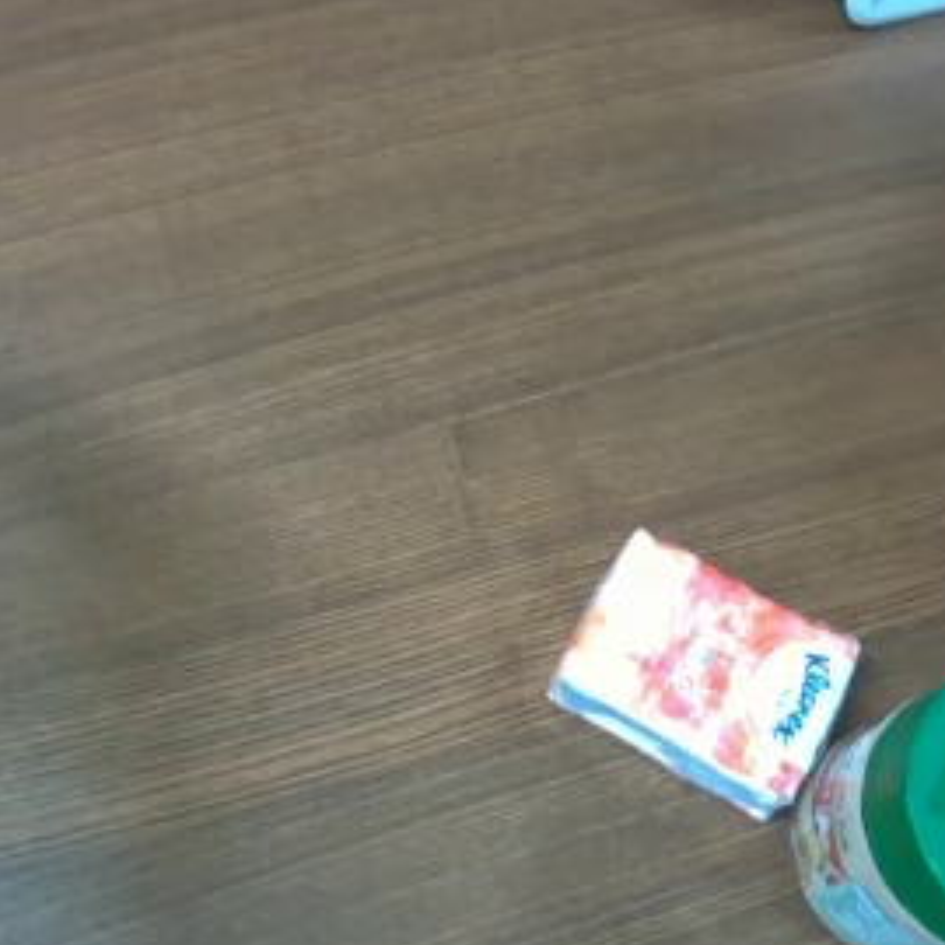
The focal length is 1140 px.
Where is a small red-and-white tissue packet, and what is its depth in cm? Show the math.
Pixel: (698, 670)
Opposite edges: (585, 613), (824, 738)
Apparent span = sqrt((824 - 585)^2 + (738 - 613)^2) = 270 px
Physical span: about 7.4 cm
Distance = focal length * physical span / apparent span = 1140 * 7.4 / 270 = 31.2 cm
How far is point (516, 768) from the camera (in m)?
0.33
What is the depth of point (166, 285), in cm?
37.9
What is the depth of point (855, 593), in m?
0.35
